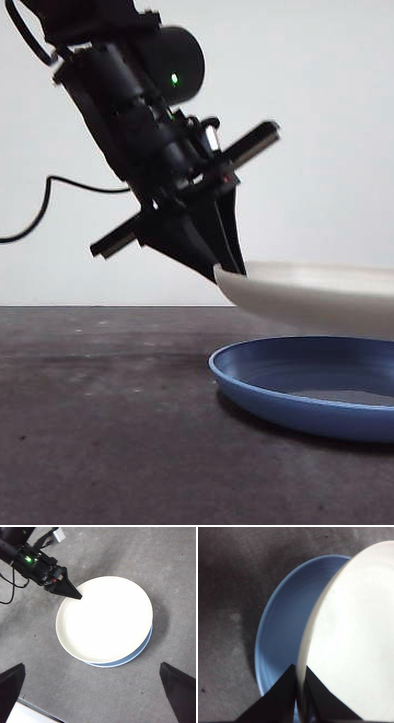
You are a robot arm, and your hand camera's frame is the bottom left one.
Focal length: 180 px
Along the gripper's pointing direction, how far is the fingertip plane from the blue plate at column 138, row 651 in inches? ~8.6 inches
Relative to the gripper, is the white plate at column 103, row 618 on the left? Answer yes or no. no
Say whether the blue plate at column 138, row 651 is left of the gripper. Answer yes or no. no
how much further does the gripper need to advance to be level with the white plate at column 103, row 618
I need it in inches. ~11.2 inches
